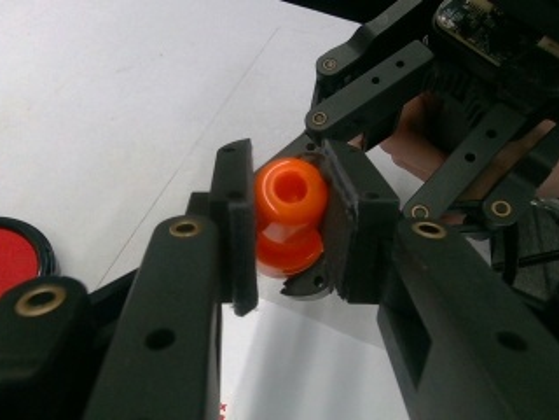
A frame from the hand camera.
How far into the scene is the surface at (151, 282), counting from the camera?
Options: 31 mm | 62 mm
62 mm
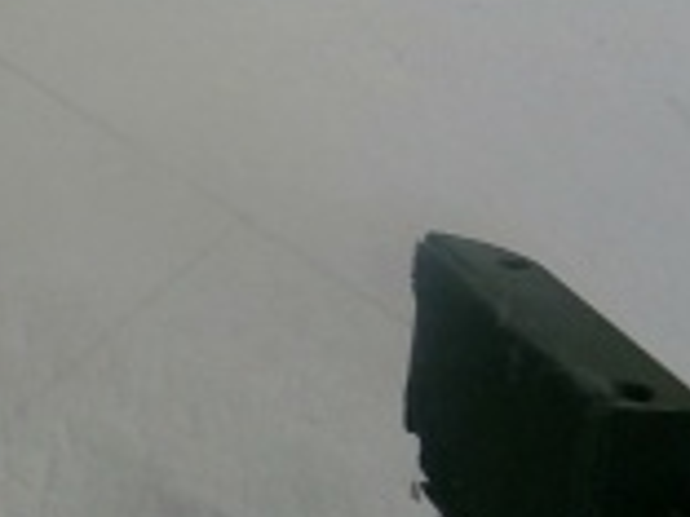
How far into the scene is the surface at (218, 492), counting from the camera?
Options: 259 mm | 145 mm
145 mm
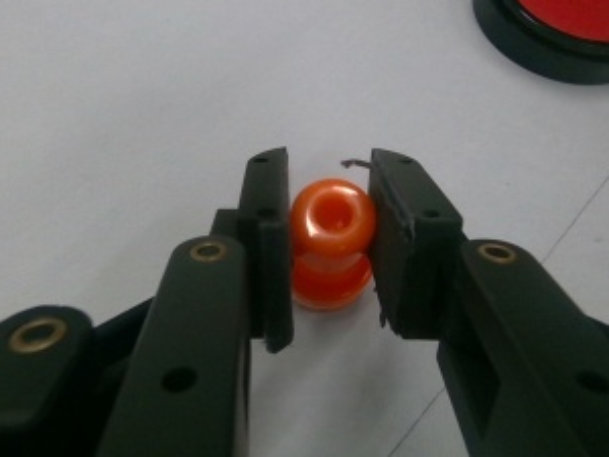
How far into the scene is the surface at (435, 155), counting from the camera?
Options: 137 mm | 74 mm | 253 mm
137 mm
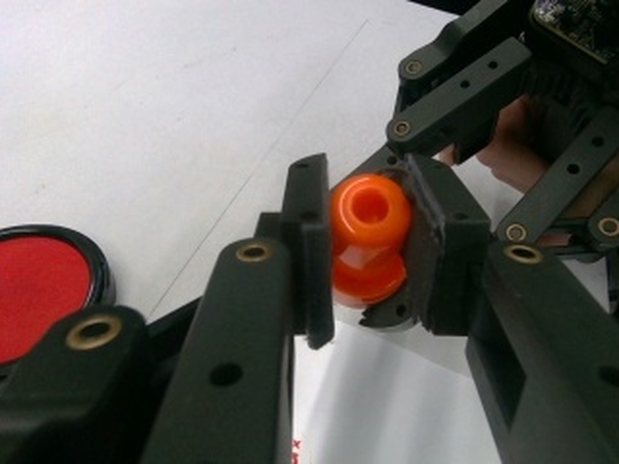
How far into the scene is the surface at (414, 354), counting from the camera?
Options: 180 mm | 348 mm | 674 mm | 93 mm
180 mm
